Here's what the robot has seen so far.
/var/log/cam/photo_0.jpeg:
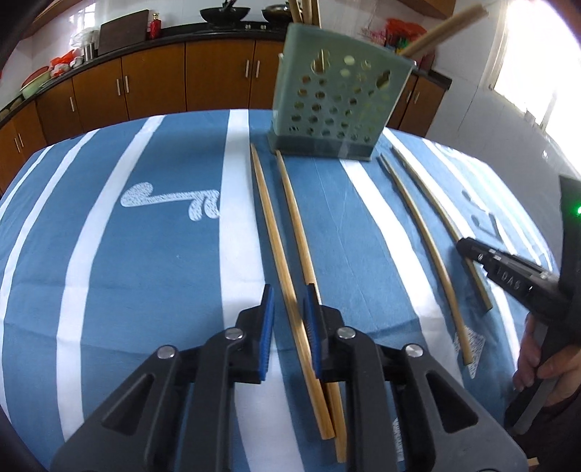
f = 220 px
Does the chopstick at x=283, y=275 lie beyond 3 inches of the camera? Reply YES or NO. YES.
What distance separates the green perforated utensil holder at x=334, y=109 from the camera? 7.9 inches.
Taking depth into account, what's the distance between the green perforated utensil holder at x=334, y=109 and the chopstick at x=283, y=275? Roughly 6.9 inches in a straight line.
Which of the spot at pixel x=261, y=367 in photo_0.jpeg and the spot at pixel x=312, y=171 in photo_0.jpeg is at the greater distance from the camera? The spot at pixel x=312, y=171 in photo_0.jpeg, by depth.
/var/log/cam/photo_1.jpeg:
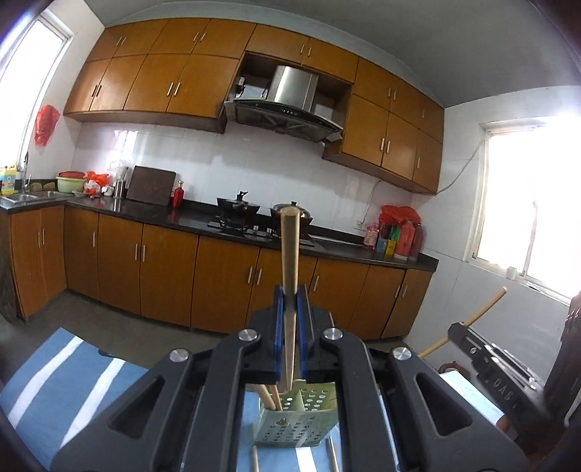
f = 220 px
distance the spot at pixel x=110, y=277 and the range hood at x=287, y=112 They're about 66.8 inches apart.
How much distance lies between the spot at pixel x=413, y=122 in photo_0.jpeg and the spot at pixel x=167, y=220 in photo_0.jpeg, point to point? Somewhere around 78.1 inches.
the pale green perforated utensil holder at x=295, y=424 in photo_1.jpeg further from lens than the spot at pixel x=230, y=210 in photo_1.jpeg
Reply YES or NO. NO.
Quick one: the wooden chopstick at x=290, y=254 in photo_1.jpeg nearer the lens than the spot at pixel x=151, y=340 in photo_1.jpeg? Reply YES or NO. YES.
